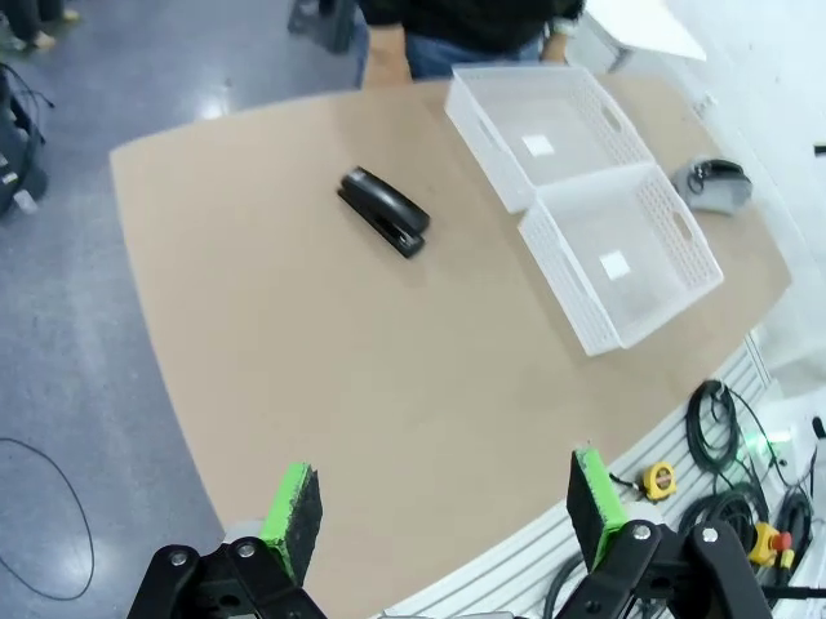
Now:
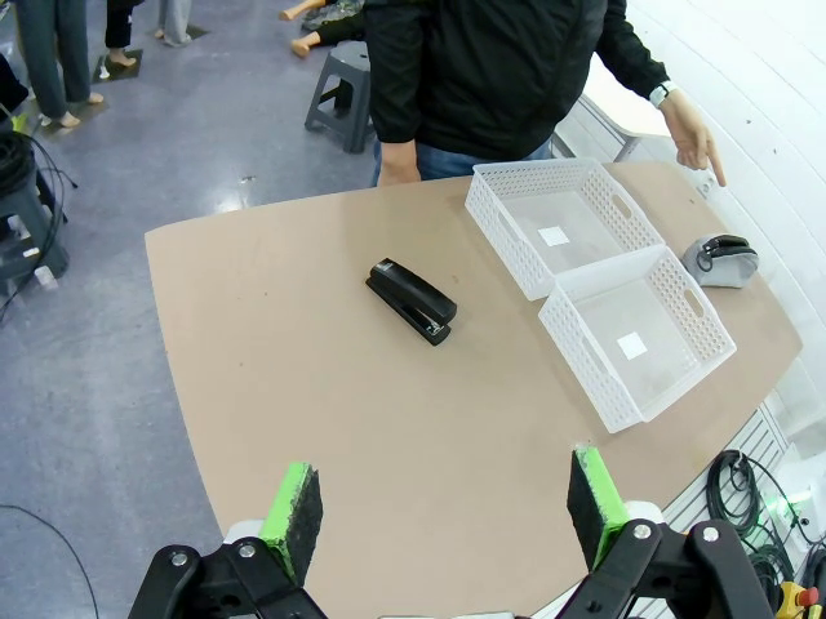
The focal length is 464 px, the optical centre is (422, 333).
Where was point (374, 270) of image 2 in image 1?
[346, 179]
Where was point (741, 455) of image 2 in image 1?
[723, 387]
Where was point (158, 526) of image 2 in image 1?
[145, 445]
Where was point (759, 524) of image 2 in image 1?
[737, 459]
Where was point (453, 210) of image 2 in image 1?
[433, 115]
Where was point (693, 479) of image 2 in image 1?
[673, 407]
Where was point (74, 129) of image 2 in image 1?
[48, 48]
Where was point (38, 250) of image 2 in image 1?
[16, 176]
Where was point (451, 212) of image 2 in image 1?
[430, 117]
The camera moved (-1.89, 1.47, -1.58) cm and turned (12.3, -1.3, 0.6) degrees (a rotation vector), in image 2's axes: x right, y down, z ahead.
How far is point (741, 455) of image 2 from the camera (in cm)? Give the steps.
In image 1: (723, 387)
Lens distortion: too large to triangulate
Depth ≈ 76.5 cm
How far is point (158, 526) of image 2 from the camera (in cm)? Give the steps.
In image 1: (145, 445)
Lens distortion: too large to triangulate
Depth ≈ 110.6 cm
